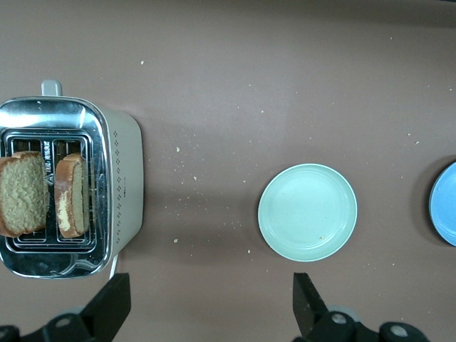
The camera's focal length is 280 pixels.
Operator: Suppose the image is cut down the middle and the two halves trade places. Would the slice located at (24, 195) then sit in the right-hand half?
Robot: Yes
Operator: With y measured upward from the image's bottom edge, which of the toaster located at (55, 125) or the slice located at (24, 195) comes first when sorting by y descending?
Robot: The toaster
